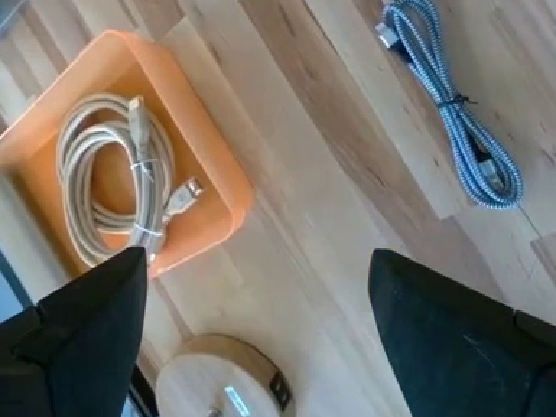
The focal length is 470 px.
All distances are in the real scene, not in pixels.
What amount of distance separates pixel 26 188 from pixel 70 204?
0.286 ft

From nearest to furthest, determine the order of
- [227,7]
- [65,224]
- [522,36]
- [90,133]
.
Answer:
[522,36] < [227,7] < [90,133] < [65,224]

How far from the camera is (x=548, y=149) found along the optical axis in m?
0.335

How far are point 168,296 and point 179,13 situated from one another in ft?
0.903

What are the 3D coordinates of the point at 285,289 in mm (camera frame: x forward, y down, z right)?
(431, 73, 5)

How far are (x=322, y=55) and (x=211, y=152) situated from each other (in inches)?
4.48

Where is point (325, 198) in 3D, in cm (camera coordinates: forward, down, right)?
(39.4, -0.9, 3.8)

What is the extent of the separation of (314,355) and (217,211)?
0.528 feet

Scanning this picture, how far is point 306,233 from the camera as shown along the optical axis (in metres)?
0.409

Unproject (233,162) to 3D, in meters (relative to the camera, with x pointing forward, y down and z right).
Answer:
(0.402, -0.040, -0.040)

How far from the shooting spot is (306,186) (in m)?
0.397

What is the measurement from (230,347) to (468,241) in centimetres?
23.2

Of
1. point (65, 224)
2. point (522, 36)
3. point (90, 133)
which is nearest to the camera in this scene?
point (522, 36)

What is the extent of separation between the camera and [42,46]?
0.441 meters

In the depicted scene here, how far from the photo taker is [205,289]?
0.460m

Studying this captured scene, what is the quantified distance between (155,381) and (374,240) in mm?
303

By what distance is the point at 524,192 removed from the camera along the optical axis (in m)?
0.348

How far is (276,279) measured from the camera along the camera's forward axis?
1.416ft

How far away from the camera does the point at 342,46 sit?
356mm

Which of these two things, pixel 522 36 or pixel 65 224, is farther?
pixel 65 224

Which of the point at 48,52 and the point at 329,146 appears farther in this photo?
the point at 48,52

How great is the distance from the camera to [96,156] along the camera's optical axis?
1.465ft

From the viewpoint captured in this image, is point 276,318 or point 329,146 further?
point 276,318
